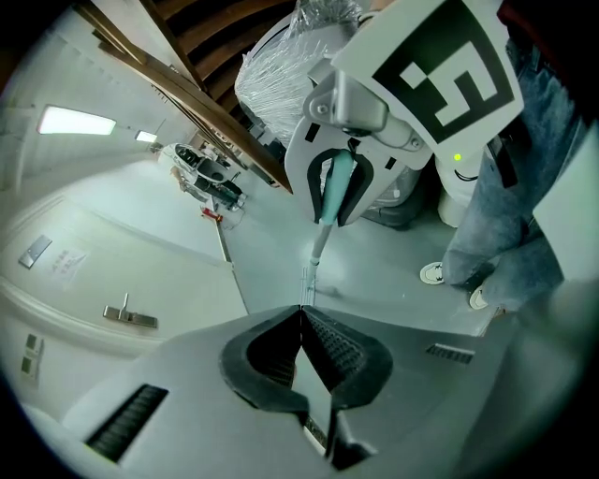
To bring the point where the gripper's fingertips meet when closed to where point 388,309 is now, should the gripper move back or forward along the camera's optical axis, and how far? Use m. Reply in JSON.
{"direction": "forward", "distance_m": 0.655}

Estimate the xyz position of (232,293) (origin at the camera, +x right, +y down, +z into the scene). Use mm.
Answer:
(-788, 641, 1505)

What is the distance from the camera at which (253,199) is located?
2.29 m

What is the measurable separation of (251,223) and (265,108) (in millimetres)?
1657

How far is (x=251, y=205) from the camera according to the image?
225.7 cm

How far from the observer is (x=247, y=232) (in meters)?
2.01

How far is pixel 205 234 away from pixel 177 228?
0.50 m

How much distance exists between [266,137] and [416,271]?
1935mm

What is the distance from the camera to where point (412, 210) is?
0.77 meters

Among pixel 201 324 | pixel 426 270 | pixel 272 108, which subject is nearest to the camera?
pixel 272 108

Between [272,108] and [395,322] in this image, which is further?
[395,322]

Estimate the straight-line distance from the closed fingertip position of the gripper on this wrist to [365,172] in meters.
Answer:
0.13

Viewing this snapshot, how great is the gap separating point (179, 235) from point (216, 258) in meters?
0.67

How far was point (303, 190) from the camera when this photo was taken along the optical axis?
0.424 ft

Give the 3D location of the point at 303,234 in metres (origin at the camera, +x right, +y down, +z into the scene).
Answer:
(0.038, -0.043, 1.399)

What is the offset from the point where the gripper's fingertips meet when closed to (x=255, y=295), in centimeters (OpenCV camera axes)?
(-49.2, 57.1, 135.0)

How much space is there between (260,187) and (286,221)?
109.8 centimetres

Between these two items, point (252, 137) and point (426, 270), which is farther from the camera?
point (252, 137)

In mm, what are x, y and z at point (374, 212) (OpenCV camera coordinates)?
(512, -177, 893)

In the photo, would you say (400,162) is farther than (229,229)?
No

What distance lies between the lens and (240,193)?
2.55 meters

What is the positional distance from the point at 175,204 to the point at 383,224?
3.30 meters

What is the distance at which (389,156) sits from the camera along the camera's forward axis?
0.10 m

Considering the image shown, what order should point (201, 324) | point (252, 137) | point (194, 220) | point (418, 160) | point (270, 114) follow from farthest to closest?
1. point (194, 220)
2. point (252, 137)
3. point (201, 324)
4. point (270, 114)
5. point (418, 160)

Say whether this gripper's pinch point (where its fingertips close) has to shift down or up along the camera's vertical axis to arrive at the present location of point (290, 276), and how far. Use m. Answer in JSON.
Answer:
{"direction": "down", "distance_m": 0.302}

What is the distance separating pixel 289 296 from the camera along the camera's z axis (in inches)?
47.98

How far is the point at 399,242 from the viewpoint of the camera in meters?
0.87
